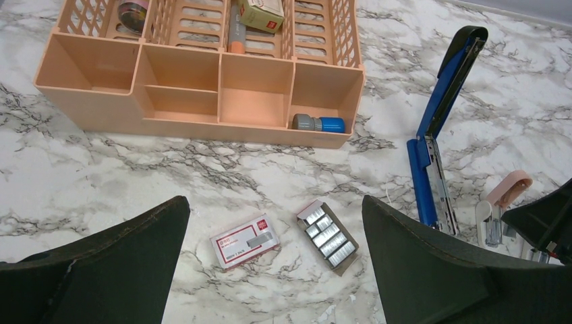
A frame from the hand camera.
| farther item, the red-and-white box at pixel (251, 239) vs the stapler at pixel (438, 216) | stapler |
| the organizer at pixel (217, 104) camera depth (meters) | 0.35 |
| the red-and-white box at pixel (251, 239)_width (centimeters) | 4 |
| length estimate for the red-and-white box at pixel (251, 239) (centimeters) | 7 |
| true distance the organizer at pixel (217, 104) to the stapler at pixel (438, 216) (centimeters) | 31 |
